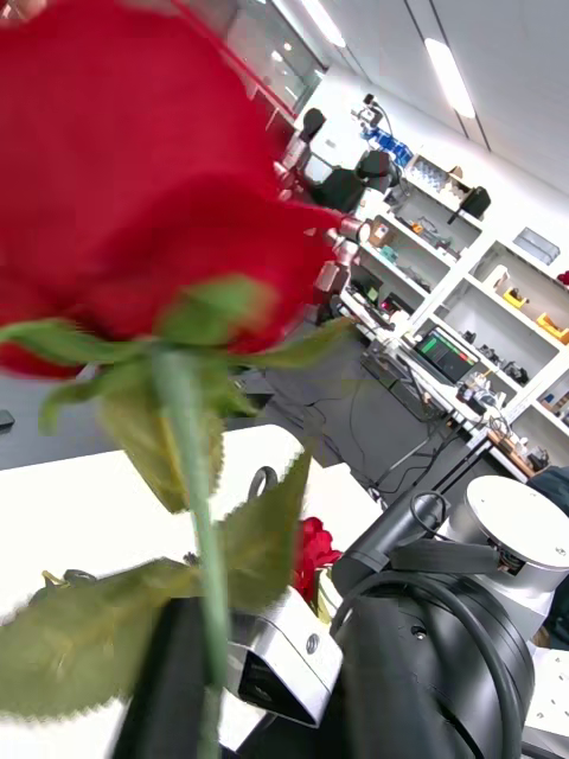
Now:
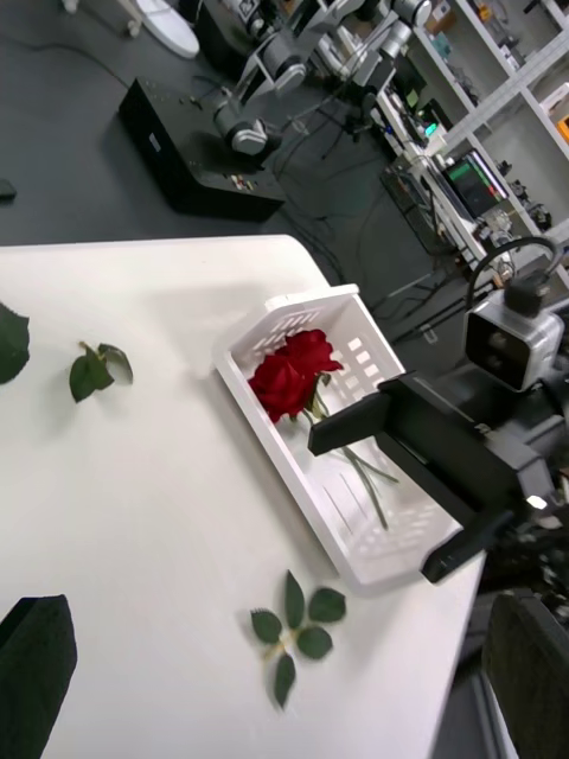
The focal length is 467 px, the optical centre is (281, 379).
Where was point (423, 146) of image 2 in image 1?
[391, 329]
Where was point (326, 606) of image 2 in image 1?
out of view
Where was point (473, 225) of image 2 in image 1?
[455, 389]
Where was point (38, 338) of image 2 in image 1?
out of view
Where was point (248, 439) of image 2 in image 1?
hidden
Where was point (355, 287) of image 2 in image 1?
[344, 467]
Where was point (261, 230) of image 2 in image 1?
[253, 423]
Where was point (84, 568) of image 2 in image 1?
out of view
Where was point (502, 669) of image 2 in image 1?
on the gripper
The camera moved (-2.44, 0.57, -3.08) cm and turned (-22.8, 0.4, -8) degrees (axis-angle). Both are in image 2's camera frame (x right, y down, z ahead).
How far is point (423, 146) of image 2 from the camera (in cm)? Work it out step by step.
Same point in image 1: (391, 329)
Lens distortion: small
Without the rotation = (391, 329) rotated by (22.8, -0.4, 8) degrees = (422, 141)
Parallax in y = 141 − 146 = -5 px, too small to triangulate
Estimated depth ≈ 283.8 cm
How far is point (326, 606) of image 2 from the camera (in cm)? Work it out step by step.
Same point in image 1: out of view, so can't triangulate
Estimated depth ≈ 53.3 cm
